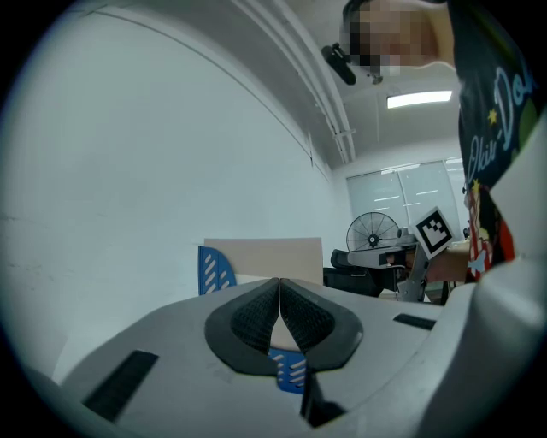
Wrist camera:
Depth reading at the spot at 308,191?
Around 1.371 m.
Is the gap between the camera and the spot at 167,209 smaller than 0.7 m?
yes
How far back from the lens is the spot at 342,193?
About 2.487 m from the camera.
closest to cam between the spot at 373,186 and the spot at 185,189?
That's the spot at 185,189.
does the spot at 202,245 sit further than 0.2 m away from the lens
yes
